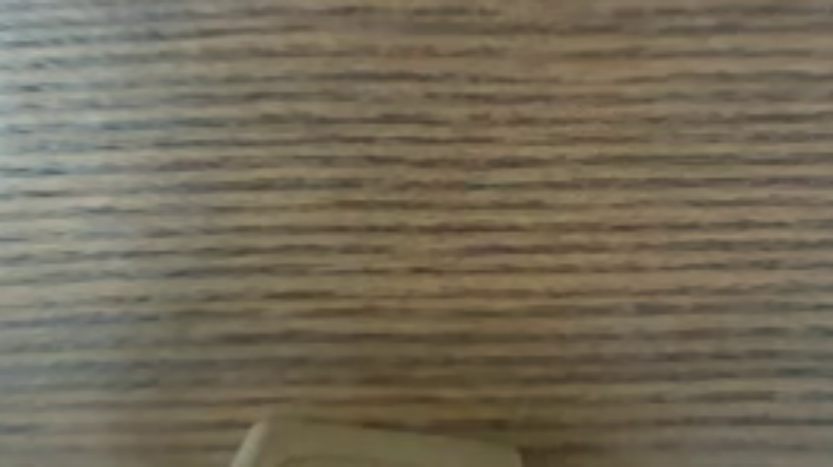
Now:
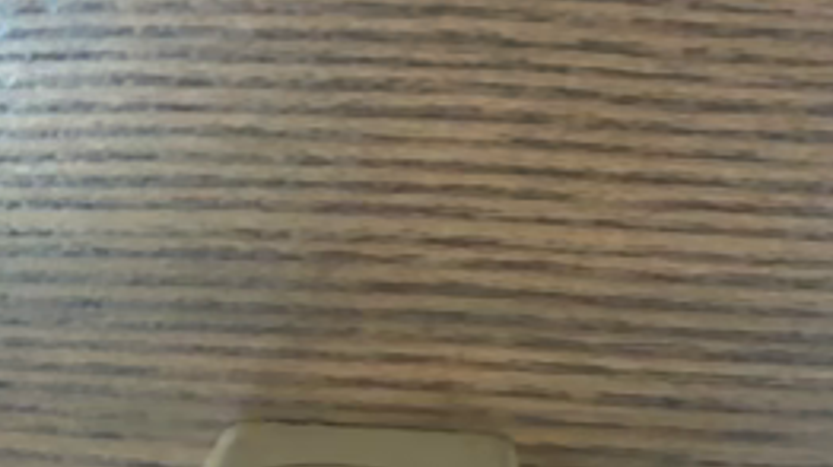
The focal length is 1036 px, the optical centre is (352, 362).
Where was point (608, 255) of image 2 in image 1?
[427, 299]
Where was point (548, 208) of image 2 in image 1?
[371, 261]
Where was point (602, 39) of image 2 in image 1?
[401, 114]
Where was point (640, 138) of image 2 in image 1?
[443, 196]
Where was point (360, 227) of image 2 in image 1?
[211, 288]
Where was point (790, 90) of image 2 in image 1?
[564, 147]
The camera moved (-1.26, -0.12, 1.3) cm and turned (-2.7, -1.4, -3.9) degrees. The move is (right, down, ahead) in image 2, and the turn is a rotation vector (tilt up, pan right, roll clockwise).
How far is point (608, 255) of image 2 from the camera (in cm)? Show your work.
Match in image 1: (427, 299)
Lens distortion: small
With the camera's turn undone = (427, 299) rotated by (2.7, 1.4, 3.9) degrees = (459, 256)
Parallax in x = 459 - 608 = -149 px
Pixels from centre = 459 - 352 = 107 px
Depth = (focal length * move right - pixels from centre * move ahead) / parallax = (1036 * (-1.26) - 107 * 1.3) / (-149) = (-1305.36 - 139.1) / (-149) = -1444.46 / (-149) = 9.7 cm
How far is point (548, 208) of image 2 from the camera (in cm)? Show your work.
Match in image 1: (371, 261)
Lens distortion: small
With the camera's turn undone = (371, 261) rotated by (2.7, 1.4, 3.9) degrees = (405, 214)
Parallax in x = 405 - 548 = -143 px
Pixels from centre = 405 - 352 = 53 px
Depth = (focal length * move right - pixels from centre * move ahead) / parallax = (1036 * (-1.26) - 53 * 1.3) / (-143) = (-1305.36 - 68.9) / (-143) = -1374.26 / (-143) = 9.6 cm
